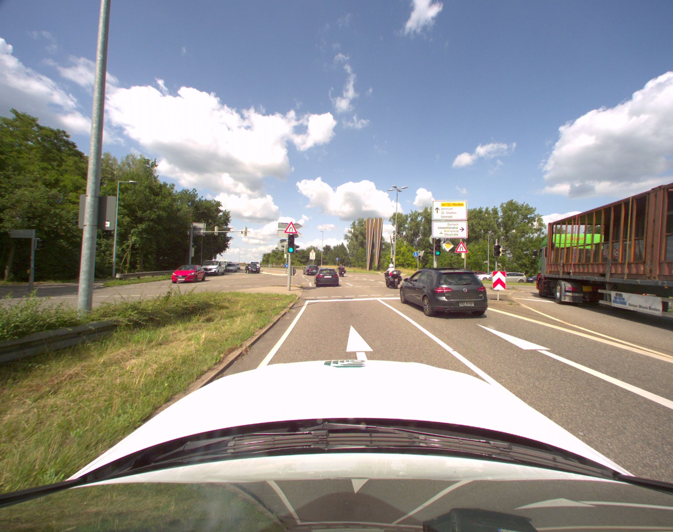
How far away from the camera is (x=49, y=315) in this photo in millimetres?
3536

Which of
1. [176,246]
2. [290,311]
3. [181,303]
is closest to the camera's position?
[181,303]

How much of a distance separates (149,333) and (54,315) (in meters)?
1.35

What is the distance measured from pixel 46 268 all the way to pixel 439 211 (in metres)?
27.9

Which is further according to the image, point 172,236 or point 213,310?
point 172,236

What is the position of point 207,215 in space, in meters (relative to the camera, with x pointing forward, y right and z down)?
(37.73, -19.99, -7.20)

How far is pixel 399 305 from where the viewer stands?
962 centimetres

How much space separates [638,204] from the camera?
872cm

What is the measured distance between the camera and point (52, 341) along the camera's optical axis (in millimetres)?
3514

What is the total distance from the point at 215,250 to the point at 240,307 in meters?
50.2

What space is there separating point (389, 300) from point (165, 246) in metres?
30.0

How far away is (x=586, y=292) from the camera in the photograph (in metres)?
10.4

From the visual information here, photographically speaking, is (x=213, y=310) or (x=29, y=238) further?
(x=29, y=238)

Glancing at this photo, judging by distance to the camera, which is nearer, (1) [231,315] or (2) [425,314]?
(1) [231,315]

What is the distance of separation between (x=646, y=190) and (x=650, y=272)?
2337 millimetres

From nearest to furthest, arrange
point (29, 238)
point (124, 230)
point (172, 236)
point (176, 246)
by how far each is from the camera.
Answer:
point (29, 238) → point (124, 230) → point (172, 236) → point (176, 246)

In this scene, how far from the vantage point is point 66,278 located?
19.9 m

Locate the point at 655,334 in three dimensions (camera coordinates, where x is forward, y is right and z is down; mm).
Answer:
(5881, 7345, 1607)

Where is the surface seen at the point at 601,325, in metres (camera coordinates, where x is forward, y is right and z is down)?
(6.62, 6.85, 1.57)

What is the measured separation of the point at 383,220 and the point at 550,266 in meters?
45.9

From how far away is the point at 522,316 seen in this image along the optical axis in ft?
24.7

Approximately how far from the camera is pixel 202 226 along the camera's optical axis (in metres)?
32.1

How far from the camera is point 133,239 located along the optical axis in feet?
79.2
